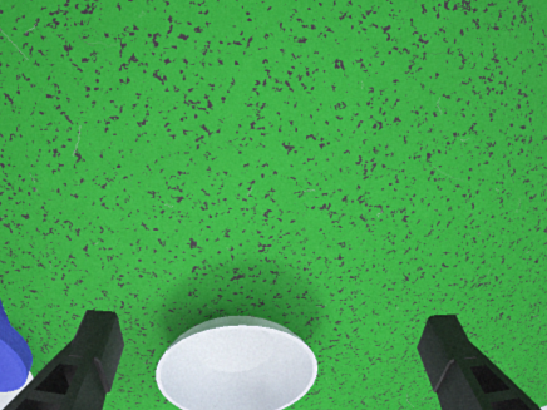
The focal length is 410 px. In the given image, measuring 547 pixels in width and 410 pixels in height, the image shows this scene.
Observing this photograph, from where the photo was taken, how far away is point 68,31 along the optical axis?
171mm

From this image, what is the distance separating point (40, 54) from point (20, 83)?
20mm

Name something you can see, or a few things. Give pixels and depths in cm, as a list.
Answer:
- bowl [236, 369]: 30.2 cm

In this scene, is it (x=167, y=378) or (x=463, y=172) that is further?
(x=167, y=378)

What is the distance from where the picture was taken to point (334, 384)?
337 mm

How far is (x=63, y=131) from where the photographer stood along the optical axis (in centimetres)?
19.6

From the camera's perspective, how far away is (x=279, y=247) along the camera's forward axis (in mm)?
252

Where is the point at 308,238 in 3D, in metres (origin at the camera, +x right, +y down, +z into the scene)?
(0.021, 0.021, 0.251)

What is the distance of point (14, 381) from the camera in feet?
0.86

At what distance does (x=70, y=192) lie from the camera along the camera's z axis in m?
0.21

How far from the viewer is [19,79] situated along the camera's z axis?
17.7 cm

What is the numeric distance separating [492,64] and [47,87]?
9.68 inches

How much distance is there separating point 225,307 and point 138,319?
2.45 inches

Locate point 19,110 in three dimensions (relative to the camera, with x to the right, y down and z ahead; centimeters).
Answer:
(-13.4, -5.2, 18.5)

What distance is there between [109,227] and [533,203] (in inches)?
11.57

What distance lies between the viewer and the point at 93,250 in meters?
0.23

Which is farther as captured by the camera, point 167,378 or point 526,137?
point 167,378
